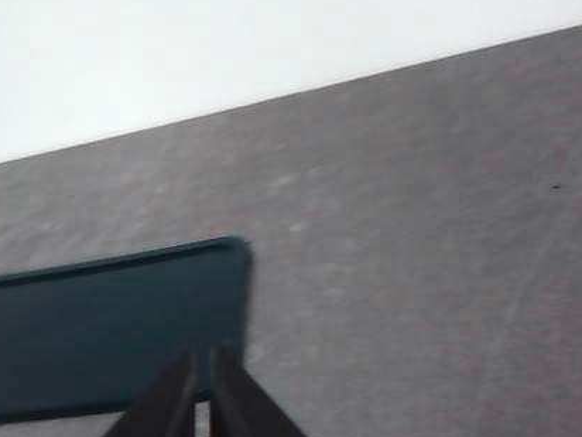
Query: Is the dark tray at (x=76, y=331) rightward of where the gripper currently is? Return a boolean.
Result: false
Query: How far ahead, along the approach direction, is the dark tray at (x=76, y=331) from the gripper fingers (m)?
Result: 0.311 m
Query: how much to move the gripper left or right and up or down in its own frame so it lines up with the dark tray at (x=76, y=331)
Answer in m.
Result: left 0.092 m, down 0.182 m
